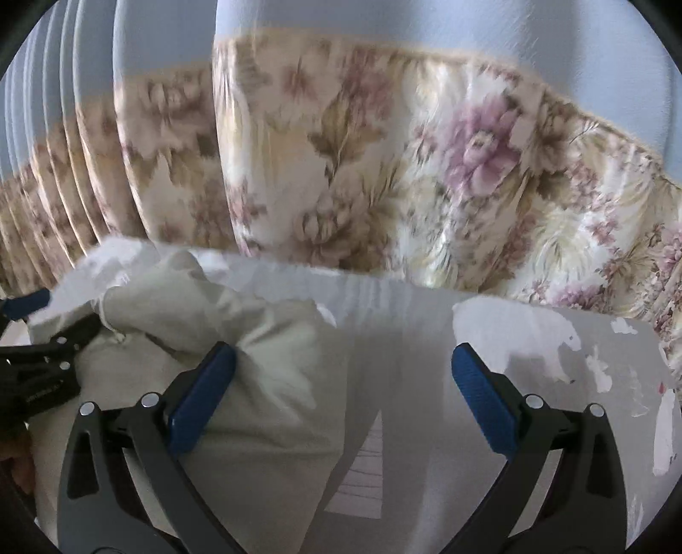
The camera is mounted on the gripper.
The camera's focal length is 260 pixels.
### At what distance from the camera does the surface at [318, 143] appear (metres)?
0.261

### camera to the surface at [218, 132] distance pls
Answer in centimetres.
23.2

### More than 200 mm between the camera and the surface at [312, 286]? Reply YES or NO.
YES.

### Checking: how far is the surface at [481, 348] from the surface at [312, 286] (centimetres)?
17.7

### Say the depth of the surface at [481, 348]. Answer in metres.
0.210

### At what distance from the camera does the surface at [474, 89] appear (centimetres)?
18.8

